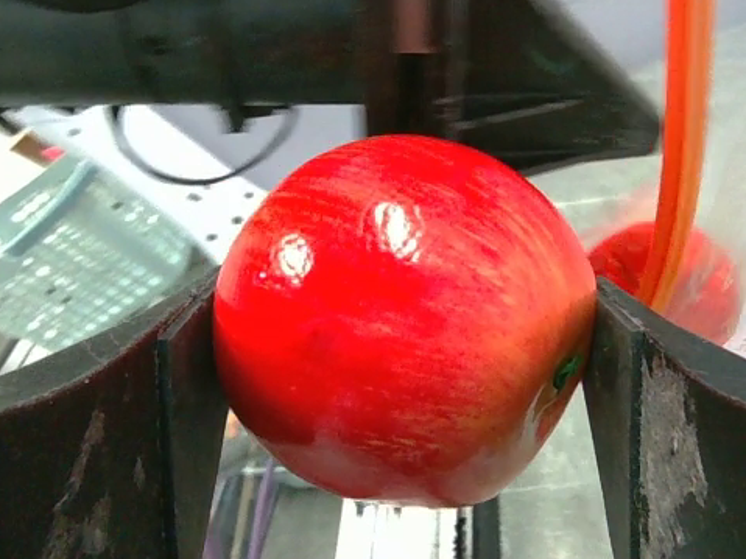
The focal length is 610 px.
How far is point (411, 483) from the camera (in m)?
0.107
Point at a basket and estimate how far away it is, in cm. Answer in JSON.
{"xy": [73, 254], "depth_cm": 67.8}
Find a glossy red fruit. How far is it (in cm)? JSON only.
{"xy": [405, 315], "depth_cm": 10.0}
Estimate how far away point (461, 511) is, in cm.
38.2
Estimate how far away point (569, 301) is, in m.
0.116
